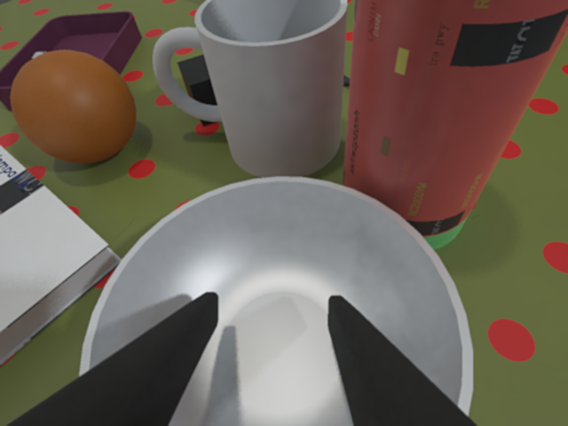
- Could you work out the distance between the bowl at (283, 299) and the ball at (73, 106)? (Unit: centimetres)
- roughly 15.2 cm
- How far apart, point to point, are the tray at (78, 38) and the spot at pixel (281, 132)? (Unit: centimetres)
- Around 29.1 cm.
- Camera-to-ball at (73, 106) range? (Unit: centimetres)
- About 19.1 cm from the camera.
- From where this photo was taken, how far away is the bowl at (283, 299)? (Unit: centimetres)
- Roughly 16.3 cm from the viewpoint.
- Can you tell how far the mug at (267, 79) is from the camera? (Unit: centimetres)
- Approximately 16.1 cm.
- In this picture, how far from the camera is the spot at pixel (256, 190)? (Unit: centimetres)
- 16.2 cm or so.
